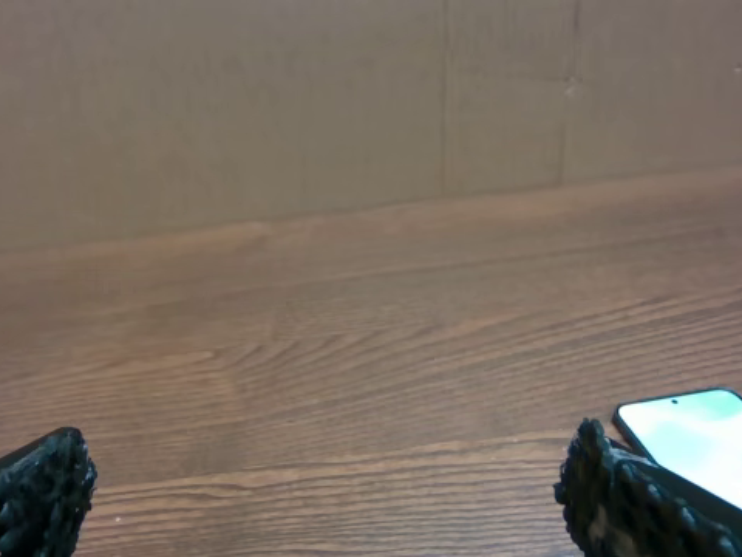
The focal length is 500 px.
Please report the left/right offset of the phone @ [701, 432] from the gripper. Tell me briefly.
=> Measured left/right from the fingertips, the phone @ [701, 432] sits 20.4 centimeters right.
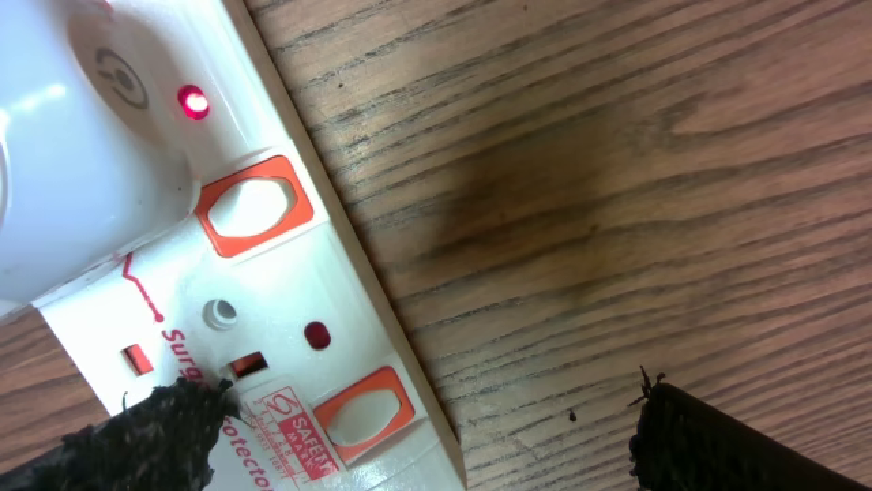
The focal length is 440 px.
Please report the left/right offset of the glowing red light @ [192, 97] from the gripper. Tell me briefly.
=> Measured left/right from the fingertips, the glowing red light @ [192, 97] sits 4.7 centimeters left.
